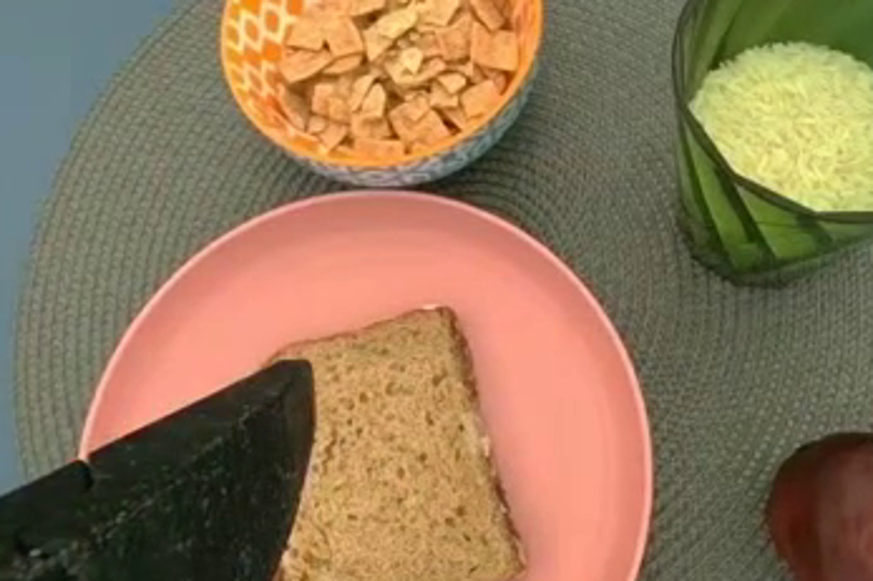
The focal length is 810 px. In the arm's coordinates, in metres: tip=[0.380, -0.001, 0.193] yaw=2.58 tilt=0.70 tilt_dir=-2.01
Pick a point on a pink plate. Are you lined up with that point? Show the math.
Pink plate: pixel (343, 260)
Going straight down, the gripper lands at: (601, 477)
Offset right in the picture: about -0.096 m
Offset up in the picture: about 0.080 m
Picture right, in the arm's axes = (cos(yaw), sin(yaw)) = (cos(2.58), sin(2.58)) = (-0.846, 0.533)
Picture up, in the arm's axes = (-sin(yaw), cos(yaw)) = (-0.533, -0.846)
Move = offset right * picture right + offset up * picture up = -0.096 * (-0.846, 0.533) + 0.080 * (-0.533, -0.846) = (0.039, -0.119) m
New position = tip + move = (0.380, -0.001) + (0.039, -0.119) = (0.419, -0.120) m
Length of the move = sqrt(0.039^2 + (-0.119)^2) = 0.125 m
Lined up (within 0.02 m)? 0.125 >= 0.02, so no
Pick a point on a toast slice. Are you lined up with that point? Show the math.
Toast slice: pixel (403, 539)
Going straight down, the gripper lands at: (601, 477)
Offset right in the picture: about -0.069 m
Offset up in the picture: about -0.021 m
Picture right, in the arm's axes = (cos(yaw), sin(yaw)) = (cos(2.58), sin(2.58)) = (-0.846, 0.533)
Picture up, in the arm's axes = (-sin(yaw), cos(yaw)) = (-0.533, -0.846)
Move = offset right * picture right + offset up * picture up = -0.069 * (-0.846, 0.533) + (-0.021) * (-0.533, -0.846) = (0.070, -0.019) m
New position = tip + move = (0.380, -0.001) + (0.070, -0.019) = (0.450, -0.020) m
Length of the move = sqrt(0.070^2 + (-0.019)^2) = 0.073 m
Lined up (within 0.02 m)? 0.073 >= 0.02, so no
